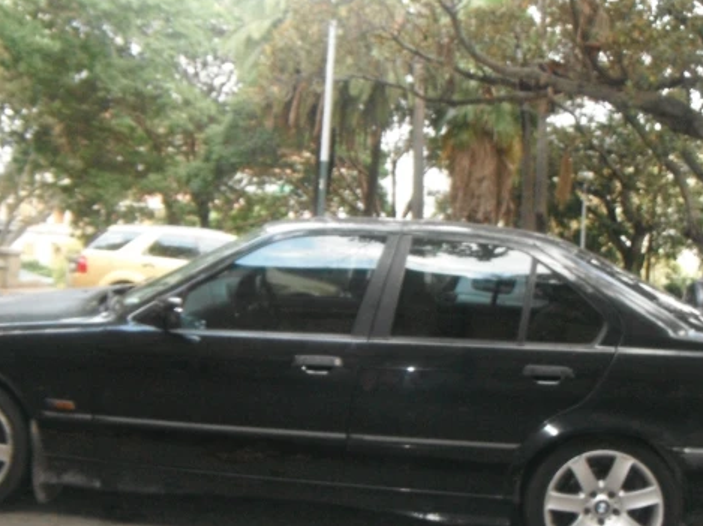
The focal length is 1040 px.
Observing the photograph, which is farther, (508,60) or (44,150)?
(44,150)

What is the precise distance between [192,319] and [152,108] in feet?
73.4

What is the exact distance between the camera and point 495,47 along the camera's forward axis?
1788 centimetres

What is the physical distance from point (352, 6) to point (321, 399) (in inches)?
509

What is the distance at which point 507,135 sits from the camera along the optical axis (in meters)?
23.0

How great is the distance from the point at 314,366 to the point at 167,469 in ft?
2.87

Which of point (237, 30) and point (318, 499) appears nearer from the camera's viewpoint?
point (318, 499)

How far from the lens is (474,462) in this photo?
15.5ft

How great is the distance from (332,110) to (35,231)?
177 ft

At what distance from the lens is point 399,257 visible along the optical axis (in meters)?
5.00

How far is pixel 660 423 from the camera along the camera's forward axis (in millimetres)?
4660

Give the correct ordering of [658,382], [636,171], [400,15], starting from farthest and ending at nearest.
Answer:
[636,171] → [400,15] → [658,382]

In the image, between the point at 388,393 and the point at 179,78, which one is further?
the point at 179,78

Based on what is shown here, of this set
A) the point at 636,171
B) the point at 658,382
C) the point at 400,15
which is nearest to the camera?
the point at 658,382

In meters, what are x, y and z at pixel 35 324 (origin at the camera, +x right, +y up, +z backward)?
(-1.55, -0.30, -5.10)

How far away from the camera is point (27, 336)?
5039mm

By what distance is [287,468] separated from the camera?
4857 millimetres

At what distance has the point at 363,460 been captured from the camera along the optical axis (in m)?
4.80

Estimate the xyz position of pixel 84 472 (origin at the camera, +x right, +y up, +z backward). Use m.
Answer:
(-1.29, -1.01, -5.02)

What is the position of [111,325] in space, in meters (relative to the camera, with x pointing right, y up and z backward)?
(-1.15, -0.30, -5.00)

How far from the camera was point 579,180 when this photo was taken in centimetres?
3262

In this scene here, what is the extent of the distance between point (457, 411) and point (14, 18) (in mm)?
20460

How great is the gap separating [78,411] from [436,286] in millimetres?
1810
